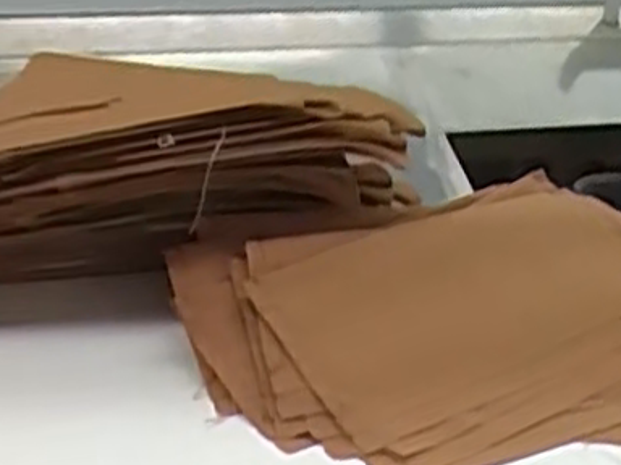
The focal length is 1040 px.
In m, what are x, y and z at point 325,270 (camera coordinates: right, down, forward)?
(0.008, 0.019, 0.508)

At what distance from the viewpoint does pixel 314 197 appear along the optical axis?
1.826 feet

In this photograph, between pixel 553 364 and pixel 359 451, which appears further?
pixel 553 364

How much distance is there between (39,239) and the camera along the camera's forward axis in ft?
1.791

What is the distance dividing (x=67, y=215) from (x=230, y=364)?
12.3 centimetres

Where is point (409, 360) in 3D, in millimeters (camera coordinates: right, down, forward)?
(45, 59, 473)

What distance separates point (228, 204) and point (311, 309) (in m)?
0.090

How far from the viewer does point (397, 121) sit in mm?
537

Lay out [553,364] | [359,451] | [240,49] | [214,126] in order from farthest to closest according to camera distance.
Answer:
[240,49] → [214,126] → [553,364] → [359,451]

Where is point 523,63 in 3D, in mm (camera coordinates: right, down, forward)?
(214, -170, 1050)

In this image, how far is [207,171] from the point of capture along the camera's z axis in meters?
0.525

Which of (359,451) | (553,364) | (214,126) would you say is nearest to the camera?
(359,451)

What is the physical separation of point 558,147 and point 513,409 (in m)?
0.568

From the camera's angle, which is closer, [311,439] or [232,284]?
[311,439]

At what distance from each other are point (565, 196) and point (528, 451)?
0.189 metres

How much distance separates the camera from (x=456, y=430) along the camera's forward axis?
1.476 feet

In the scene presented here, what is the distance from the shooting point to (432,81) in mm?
1006

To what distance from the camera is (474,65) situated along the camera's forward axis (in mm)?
1022

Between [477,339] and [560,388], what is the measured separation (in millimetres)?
43

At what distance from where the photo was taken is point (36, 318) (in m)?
0.558

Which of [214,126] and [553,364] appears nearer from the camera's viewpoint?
[553,364]

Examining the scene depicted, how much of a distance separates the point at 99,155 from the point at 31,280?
0.110m

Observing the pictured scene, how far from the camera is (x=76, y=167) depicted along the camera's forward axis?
0.512m
